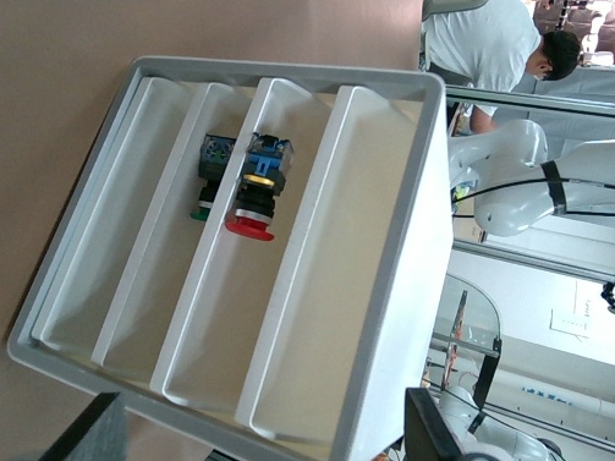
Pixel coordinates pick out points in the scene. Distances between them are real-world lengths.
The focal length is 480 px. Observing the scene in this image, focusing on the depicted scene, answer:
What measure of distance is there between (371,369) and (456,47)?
1886 millimetres

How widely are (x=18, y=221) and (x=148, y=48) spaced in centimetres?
20.2

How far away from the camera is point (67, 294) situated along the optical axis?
392 millimetres

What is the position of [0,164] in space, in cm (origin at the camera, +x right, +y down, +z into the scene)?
(-22.8, -4.9, 34.3)

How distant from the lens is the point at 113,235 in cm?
42.2

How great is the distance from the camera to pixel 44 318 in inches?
15.00

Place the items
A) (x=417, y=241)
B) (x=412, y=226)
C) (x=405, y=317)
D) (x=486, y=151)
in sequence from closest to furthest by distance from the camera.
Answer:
(x=412, y=226), (x=417, y=241), (x=405, y=317), (x=486, y=151)

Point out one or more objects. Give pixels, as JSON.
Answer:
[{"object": "drawer", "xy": [268, 279]}]

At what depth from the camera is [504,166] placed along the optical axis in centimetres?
86.4

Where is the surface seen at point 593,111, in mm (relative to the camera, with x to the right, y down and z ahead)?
(785, -326, 1302)

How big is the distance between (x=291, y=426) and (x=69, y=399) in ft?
0.909

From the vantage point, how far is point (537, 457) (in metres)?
1.428

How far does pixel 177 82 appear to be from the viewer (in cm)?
42.8

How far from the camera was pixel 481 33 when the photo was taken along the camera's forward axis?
1836 mm

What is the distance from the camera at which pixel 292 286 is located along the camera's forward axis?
12.47 inches

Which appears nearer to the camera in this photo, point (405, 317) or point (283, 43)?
point (405, 317)

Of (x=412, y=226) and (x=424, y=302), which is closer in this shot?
(x=412, y=226)

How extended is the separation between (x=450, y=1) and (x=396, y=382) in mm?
1809
